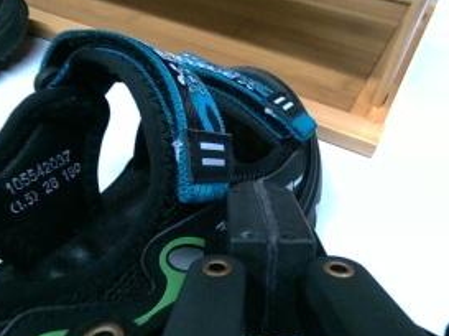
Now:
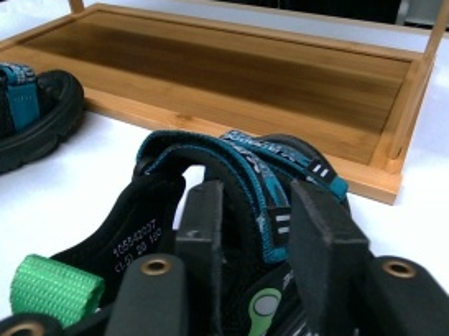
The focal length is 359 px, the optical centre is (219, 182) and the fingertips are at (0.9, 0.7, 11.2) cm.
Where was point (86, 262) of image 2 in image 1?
out of view
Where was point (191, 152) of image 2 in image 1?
[98, 54]
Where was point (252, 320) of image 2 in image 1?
[167, 277]
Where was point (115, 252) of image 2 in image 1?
[9, 188]
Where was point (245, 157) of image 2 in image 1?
[168, 63]
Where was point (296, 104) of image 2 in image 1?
[276, 42]
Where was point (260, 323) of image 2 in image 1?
[178, 281]
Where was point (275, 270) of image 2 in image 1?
[198, 214]
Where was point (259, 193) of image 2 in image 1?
[178, 110]
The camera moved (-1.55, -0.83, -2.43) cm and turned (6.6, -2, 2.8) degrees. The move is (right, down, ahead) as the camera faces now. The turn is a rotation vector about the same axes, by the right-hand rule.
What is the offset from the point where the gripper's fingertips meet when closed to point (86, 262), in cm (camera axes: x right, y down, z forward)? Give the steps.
Match in image 1: out of view, so can't triangulate
Depth ~ 11.0 cm
Right of the camera = (x - centre x) * depth / focal length = (86 - 219) * 11.0 / 359 = -4.1 cm
Down from the camera = (y - centre y) * depth / focal length = (262 - 182) * 11.0 / 359 = 2.5 cm
From the fingertips = (right, down, depth) - fingertips = (-4.1, 2.5, 11.0) - (0.9, 0.7, 11.2) = (-5.0, 1.8, -0.2) cm
Would the fingertips close on that exact spot? maybe
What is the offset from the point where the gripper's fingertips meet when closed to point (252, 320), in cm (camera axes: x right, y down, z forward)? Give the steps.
Match in image 1: (167, 277)
Lens distortion: small
With the camera's turn undone = (167, 277) rotated by (-6.6, 2, -2.8) degrees = (184, 325)
Disparity in x = 184 - 252 = -68 px
Pixels from centre = 184 - 219 = -35 px
Depth = (focal length * move right - pixels from centre * move ahead) / disparity = (359 * (-1.55) - (-35) * (-2.43)) / (-68) = (-556.45 - 85.05) / (-68) = -641.5 / (-68) = 9.4 cm
Right of the camera = (x - centre x) * depth / focal length = (252 - 219) * 9.4 / 359 = 0.9 cm
Down from the camera = (y - centre y) * depth / focal length = (320 - 182) * 9.4 / 359 = 3.6 cm
From the fingertips = (right, down, depth) - fingertips = (0.9, 3.6, 9.4) - (0.9, 0.7, 11.2) = (0.0, 2.9, -1.8) cm
Would the fingertips close on that exact spot? no
